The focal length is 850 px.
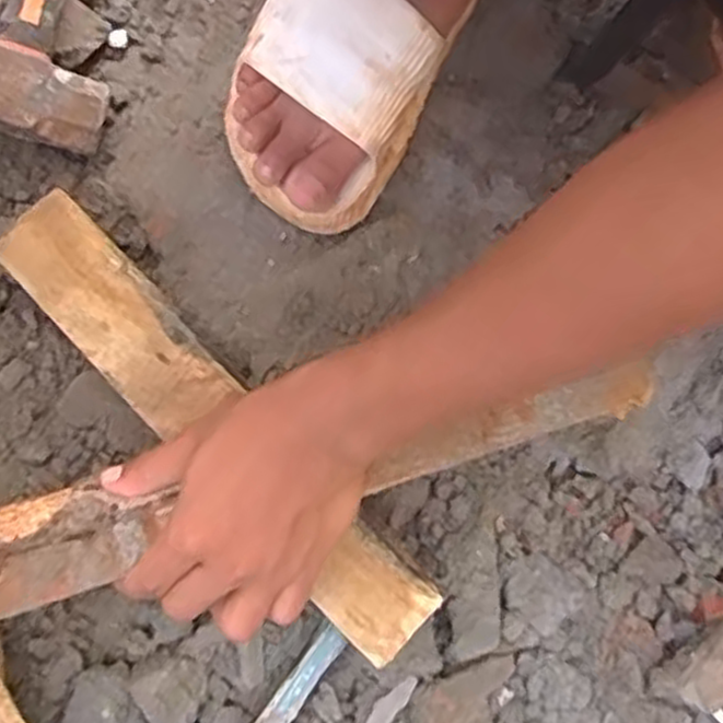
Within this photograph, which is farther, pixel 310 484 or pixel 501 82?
pixel 501 82

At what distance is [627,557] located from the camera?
553mm

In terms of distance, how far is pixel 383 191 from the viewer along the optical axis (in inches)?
21.52

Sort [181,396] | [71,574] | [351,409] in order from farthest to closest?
1. [181,396]
2. [71,574]
3. [351,409]

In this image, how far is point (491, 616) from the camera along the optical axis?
0.513 meters

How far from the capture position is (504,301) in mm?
328

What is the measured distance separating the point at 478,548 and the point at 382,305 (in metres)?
0.162

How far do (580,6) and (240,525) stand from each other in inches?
17.76

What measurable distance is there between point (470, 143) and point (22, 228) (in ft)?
0.979

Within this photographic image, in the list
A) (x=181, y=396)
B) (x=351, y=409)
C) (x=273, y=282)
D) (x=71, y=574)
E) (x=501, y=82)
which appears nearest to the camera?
(x=351, y=409)

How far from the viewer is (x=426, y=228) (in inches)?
21.98

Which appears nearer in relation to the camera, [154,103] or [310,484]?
[310,484]

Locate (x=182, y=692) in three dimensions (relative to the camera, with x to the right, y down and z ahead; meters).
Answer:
(-0.107, 0.196, 0.502)

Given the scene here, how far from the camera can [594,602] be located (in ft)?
1.766

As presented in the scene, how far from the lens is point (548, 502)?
548mm

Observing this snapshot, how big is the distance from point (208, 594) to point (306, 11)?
13.09 inches

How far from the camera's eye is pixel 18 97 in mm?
486

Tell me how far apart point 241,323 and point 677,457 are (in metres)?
0.297

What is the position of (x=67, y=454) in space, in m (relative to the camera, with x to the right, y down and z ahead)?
(-0.185, 0.058, 0.525)

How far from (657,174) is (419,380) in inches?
4.82

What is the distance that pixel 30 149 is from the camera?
20.76 inches

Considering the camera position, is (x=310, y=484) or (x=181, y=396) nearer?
(x=310, y=484)

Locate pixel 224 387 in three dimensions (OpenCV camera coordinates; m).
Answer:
(-0.078, 0.015, 0.479)
